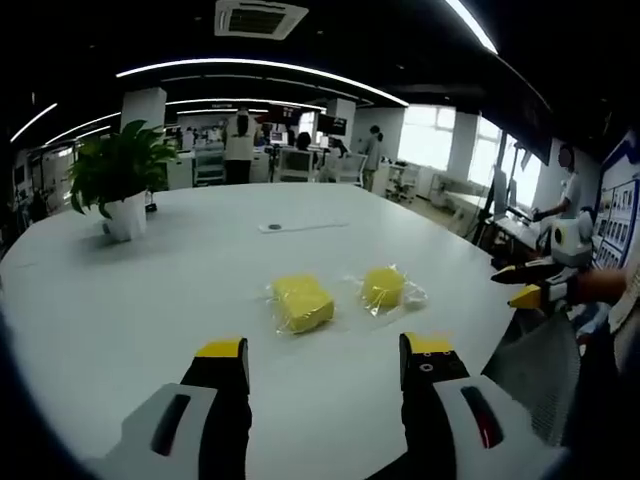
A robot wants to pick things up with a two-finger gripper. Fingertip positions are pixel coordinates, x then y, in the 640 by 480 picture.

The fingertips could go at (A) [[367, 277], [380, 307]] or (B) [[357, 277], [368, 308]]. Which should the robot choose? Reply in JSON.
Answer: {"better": "A", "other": "slips"}

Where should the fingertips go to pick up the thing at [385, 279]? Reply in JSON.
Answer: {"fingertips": [[362, 281], [396, 306]]}

